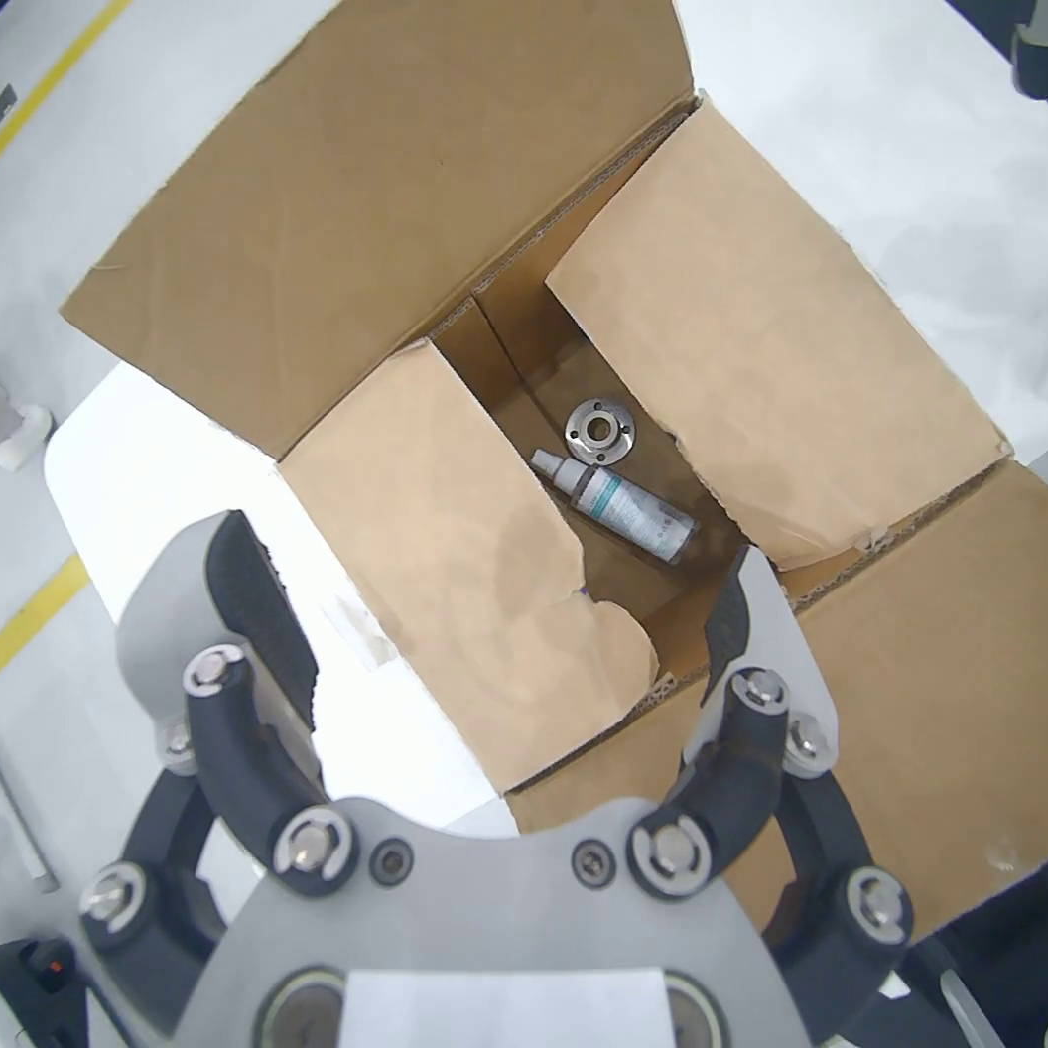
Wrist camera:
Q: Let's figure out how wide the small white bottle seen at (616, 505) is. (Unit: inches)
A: My estimate is 1.6 in.
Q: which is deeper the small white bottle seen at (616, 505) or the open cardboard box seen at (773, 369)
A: The small white bottle, I'd say.
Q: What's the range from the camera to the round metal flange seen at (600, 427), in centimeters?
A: 39.6 cm, roughly.
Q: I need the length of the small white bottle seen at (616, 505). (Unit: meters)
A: 0.138 m end to end.
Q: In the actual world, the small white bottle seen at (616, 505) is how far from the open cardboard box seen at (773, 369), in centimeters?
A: About 14.8 cm, straight-line.
